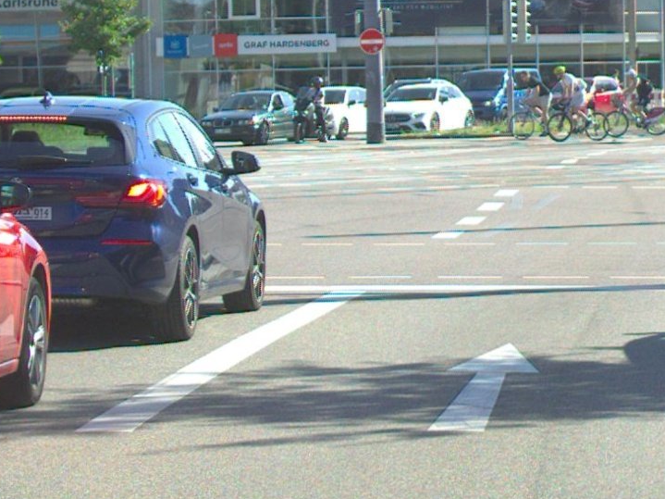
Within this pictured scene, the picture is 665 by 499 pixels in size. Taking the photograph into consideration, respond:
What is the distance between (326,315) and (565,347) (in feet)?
9.17

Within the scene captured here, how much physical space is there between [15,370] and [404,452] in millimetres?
1858

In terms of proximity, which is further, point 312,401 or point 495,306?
point 495,306

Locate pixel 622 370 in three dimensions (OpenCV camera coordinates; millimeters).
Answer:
(1561, 648, 17021)

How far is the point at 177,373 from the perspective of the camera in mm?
16814

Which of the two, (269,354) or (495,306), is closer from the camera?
(269,354)

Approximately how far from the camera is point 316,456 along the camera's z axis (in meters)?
13.2

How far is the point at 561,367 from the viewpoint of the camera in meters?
17.2

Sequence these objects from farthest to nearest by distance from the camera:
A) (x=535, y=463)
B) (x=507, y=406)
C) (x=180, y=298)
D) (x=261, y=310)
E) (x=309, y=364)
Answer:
(x=261, y=310)
(x=180, y=298)
(x=309, y=364)
(x=507, y=406)
(x=535, y=463)

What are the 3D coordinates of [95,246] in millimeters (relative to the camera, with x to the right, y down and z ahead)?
(-1357, -19, 18260)

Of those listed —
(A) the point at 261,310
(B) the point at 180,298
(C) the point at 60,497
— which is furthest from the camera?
(A) the point at 261,310

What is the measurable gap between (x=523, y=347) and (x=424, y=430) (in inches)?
187

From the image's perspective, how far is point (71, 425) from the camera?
46.8 ft

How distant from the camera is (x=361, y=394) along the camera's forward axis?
15577mm

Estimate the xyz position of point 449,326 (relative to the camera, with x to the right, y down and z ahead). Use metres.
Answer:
(0.75, 0.48, 20.17)

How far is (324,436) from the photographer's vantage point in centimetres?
1376

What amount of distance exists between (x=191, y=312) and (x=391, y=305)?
3.45m

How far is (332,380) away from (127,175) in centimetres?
257

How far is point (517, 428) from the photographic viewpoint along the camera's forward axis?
14.0 meters

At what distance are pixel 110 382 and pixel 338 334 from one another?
3338mm

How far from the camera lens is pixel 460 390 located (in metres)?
15.8

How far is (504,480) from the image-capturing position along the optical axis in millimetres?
12298

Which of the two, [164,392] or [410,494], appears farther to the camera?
[164,392]
